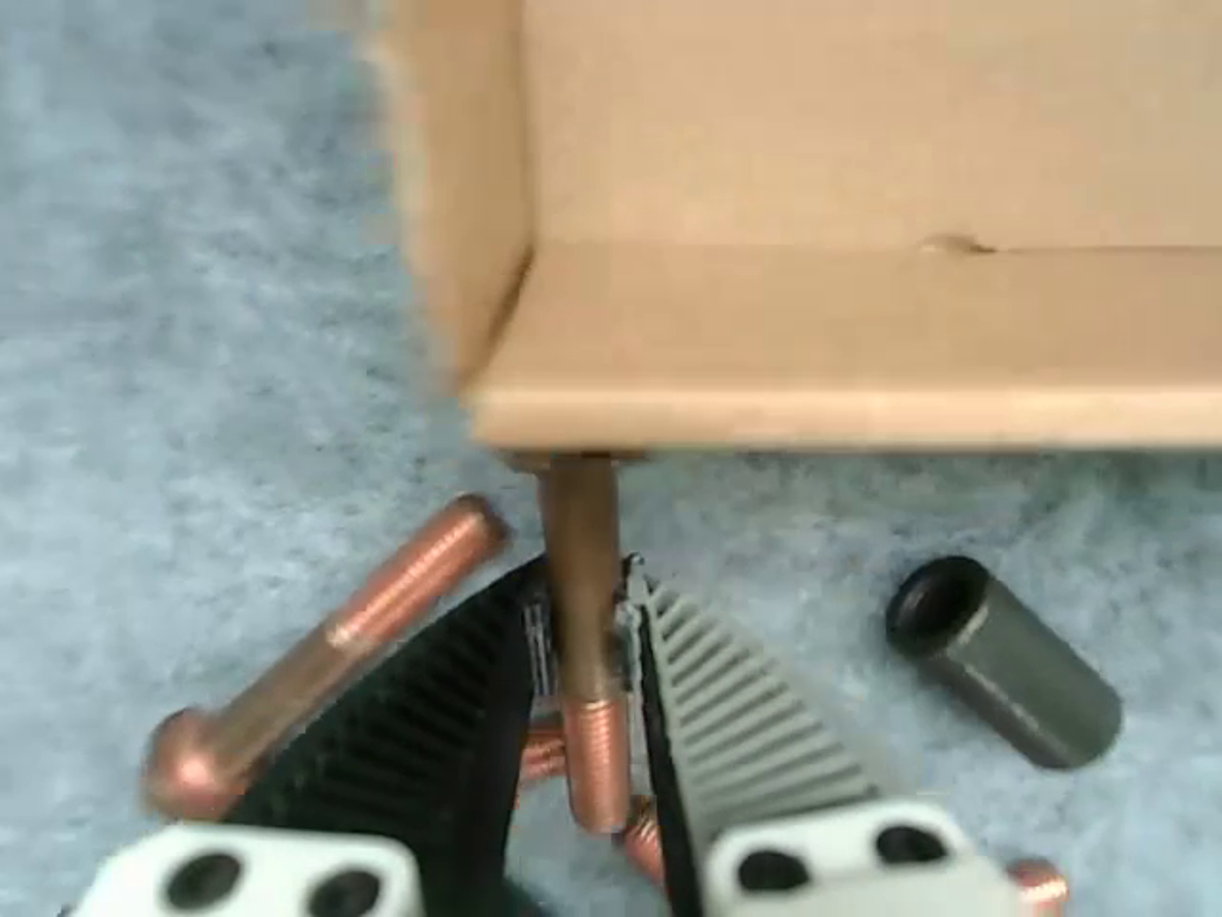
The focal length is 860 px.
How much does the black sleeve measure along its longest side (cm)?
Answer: Around 3.8 cm, longest side.
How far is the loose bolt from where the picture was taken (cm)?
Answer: Close to 13.4 cm.
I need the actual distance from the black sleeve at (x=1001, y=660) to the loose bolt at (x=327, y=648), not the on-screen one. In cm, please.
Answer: Roughly 10.0 cm in a straight line.
